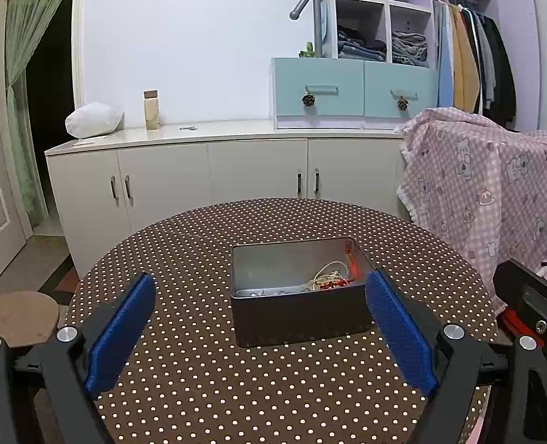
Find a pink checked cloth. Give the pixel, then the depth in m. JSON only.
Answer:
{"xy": [498, 184], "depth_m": 0.664}

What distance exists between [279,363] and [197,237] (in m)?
0.278

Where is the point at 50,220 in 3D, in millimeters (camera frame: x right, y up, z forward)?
(-1792, -34, 1890)

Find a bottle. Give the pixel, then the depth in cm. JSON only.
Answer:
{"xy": [151, 111], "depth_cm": 127.1}

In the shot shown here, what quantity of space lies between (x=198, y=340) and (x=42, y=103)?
243.5 centimetres

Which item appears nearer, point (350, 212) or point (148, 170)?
point (350, 212)

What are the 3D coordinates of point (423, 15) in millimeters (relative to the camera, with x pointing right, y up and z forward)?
(701, 916, 969)

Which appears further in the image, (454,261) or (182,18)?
(182,18)

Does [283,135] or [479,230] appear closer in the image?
[479,230]

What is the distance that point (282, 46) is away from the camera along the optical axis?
1289 millimetres

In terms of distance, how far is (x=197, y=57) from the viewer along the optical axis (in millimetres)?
1286

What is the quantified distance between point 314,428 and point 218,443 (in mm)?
75

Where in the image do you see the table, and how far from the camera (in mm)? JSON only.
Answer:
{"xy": [259, 423], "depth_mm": 197}

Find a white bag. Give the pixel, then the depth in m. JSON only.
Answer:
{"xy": [94, 120], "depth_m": 1.194}

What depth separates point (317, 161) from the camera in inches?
42.94

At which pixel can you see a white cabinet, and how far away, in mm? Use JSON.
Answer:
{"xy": [210, 180], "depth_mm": 1098}

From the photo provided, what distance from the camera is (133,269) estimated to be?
1.270 ft

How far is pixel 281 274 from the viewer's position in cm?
34.4

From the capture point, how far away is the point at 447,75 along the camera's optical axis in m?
0.989

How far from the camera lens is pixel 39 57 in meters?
1.421

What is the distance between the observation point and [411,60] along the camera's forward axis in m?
1.066

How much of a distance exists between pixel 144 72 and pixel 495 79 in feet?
5.777
